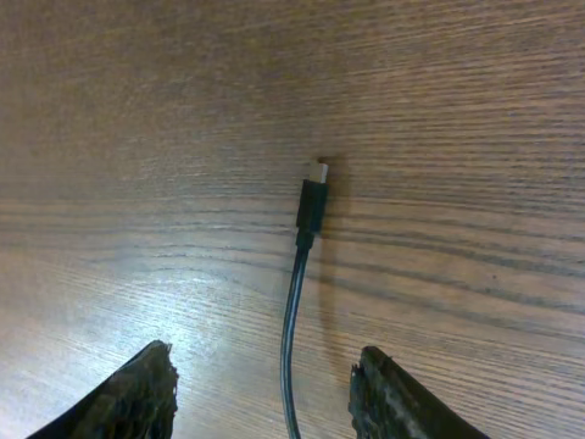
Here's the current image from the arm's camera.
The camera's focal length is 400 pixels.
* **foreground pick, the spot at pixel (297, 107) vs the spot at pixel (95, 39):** spot at pixel (297, 107)
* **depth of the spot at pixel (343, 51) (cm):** 13.8
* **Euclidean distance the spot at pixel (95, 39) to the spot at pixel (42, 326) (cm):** 19.1
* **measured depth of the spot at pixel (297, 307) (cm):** 16.4
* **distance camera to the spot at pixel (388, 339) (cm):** 15.3
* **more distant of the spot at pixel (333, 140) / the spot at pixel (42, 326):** spot at pixel (42, 326)
